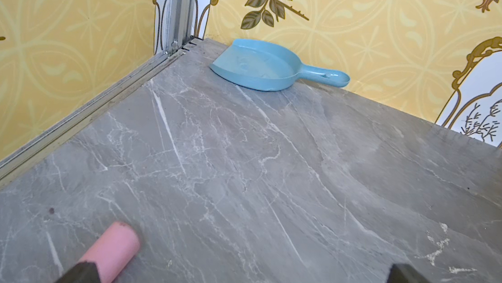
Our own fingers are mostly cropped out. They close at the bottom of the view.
Prompt: Which direction, left or right, aligns the end effector with the light-blue plastic dustpan at (256, 68)? Reply in plain English.
Response: Right, that's it.

Prompt: How far should the hand move laterally to line up with the pink round-ended cylinder at (115, 251) in cm? Reply in plain English.
Response: It's 7.9 cm to the left.

Prompt: What's the approach distance from the fingertips to the light-blue plastic dustpan at (256, 68) in cm? Reply in plain English.
Response: Looks like 37.2 cm.

Prompt: How far must the jaws travel forward to reach the level of the pink round-ended cylinder at (115, 251) in cm? Reply in plain English.
Response: The pink round-ended cylinder at (115, 251): 7.4 cm.

